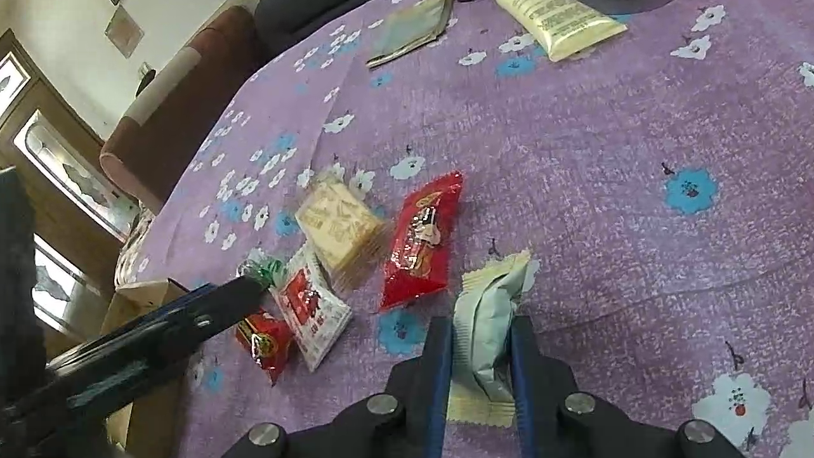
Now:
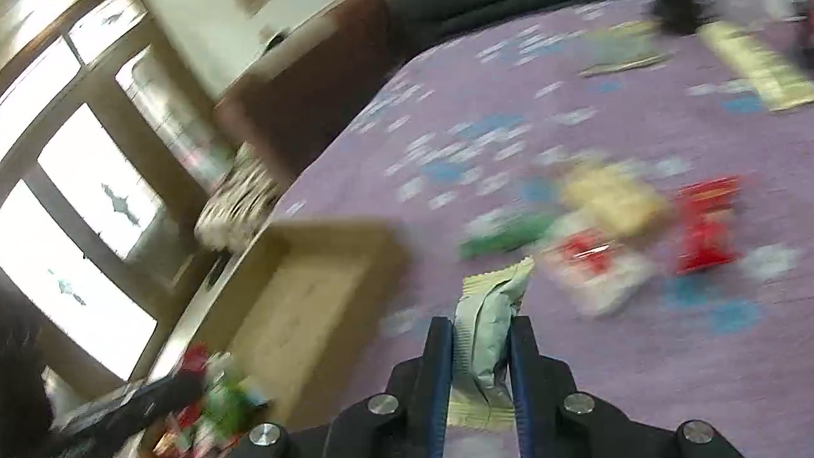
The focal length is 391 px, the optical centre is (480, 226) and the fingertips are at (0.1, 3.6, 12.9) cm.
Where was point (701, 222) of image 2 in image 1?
[405, 242]
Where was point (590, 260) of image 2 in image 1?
[304, 302]
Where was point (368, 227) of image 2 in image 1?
[161, 285]
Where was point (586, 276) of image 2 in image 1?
[301, 321]
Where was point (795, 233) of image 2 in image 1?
[548, 232]
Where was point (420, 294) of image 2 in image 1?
[207, 345]
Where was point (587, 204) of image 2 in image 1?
[311, 234]
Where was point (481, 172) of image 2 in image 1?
[256, 206]
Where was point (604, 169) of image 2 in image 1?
[333, 188]
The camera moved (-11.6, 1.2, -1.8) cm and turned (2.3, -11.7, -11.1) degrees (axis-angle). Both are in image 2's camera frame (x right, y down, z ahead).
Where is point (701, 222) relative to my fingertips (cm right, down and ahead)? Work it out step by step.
Same point in image 1: (405, 242)
Lens distortion: too large to triangulate
Estimated depth ≈ 18.5 cm
Right of the camera ≈ 11.8 cm
Down from the camera ≈ -0.2 cm
From the fingertips = (right, down, depth) − fingertips = (11.8, -0.2, 18.5) − (0.1, 3.6, 12.9) = (11.7, -3.8, 5.6) cm
Would closing now pinch that exact spot? no
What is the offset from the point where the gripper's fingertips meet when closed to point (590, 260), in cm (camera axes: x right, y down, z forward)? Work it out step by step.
Same point in image 1: (304, 302)
Lens distortion: too large to triangulate
Estimated depth ≈ 20.6 cm
Right of the camera ≈ 6.0 cm
Down from the camera ≈ 1.9 cm
From the fingertips = (right, down, depth) − fingertips = (6.0, 1.9, 20.6) − (0.1, 3.6, 12.9) = (5.9, -1.7, 7.7) cm
Would closing now pinch that exact spot? no
